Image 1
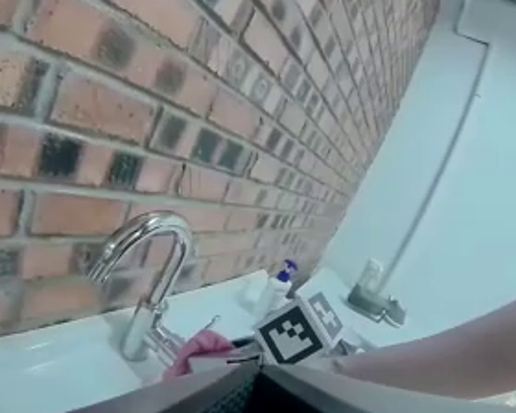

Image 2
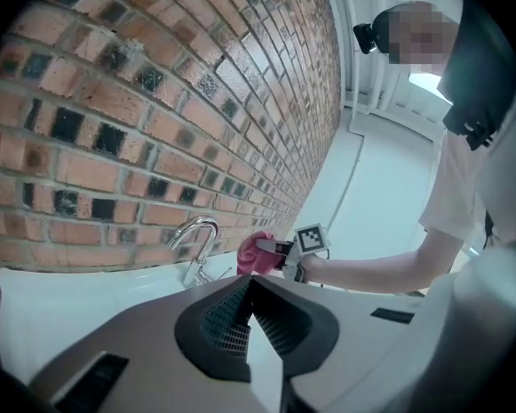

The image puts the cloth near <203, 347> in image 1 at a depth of 336 mm.
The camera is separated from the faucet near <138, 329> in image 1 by 367 mm.
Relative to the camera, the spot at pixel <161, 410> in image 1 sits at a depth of 66 mm.
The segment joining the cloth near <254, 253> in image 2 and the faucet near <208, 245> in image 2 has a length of 133 mm.
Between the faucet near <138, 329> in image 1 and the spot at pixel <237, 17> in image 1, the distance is 454 mm.
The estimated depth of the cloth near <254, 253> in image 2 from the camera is 375 mm.
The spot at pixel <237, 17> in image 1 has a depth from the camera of 330 mm.
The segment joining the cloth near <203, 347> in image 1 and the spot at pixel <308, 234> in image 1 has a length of 851 mm.
